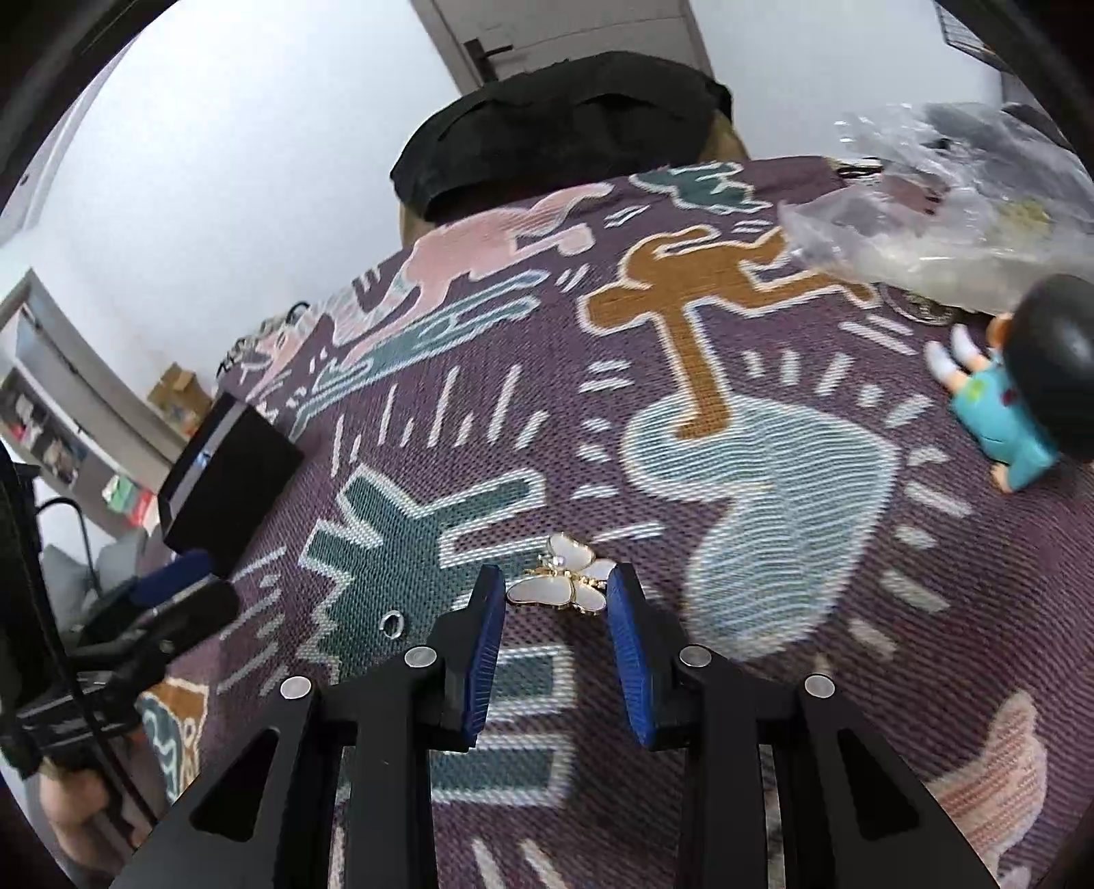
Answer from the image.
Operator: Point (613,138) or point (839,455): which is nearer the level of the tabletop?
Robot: Point (839,455).
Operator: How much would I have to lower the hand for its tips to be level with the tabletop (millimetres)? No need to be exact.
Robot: 18 mm.
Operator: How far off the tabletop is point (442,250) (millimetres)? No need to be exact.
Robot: 18 mm.
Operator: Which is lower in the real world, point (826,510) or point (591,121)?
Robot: Point (826,510).
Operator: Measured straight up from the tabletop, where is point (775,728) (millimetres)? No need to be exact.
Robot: 48 mm.
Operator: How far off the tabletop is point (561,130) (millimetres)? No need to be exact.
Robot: 55 mm.
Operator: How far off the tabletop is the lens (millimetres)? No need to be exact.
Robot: 137 mm.
